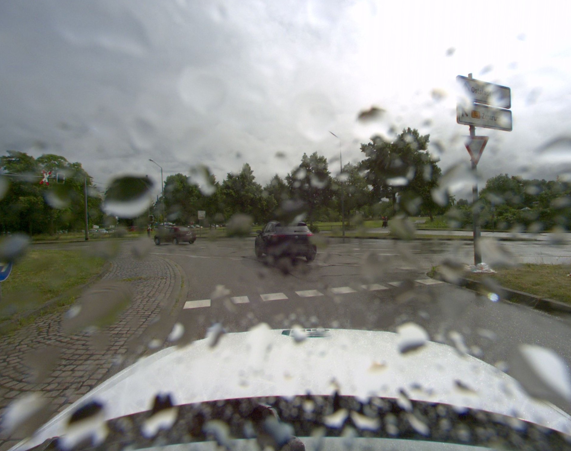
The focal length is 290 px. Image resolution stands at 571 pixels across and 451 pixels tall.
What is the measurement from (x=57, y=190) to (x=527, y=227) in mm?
57075

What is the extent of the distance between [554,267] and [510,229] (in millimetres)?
26242

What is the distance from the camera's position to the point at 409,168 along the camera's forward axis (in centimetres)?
2288

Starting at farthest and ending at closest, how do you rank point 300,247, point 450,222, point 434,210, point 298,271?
point 434,210
point 450,222
point 300,247
point 298,271

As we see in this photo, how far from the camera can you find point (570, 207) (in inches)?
978

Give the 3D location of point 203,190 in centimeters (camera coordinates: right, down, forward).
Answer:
(-1332, -571, 4885)

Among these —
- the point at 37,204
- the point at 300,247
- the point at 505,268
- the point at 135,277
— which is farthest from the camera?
the point at 37,204

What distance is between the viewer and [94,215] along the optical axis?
62846 millimetres

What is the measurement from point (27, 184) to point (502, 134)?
1995 inches

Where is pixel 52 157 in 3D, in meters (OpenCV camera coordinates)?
(-36.09, -10.53, 47.39)

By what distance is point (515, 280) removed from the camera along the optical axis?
561 cm

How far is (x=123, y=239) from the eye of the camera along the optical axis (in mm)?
43999

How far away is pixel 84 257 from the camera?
13085mm

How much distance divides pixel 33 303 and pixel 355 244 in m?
15.6

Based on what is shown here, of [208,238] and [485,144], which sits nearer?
[485,144]

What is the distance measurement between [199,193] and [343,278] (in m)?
44.5

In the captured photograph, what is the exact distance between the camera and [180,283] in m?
7.41

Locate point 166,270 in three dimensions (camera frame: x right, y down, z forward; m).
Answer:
(-3.78, 1.42, 9.63)

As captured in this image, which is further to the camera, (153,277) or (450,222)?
(450,222)

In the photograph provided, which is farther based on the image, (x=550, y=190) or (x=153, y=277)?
(x=550, y=190)

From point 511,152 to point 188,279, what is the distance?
8.94 m

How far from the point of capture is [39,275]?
8.39 meters

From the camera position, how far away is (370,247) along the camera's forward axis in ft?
52.9
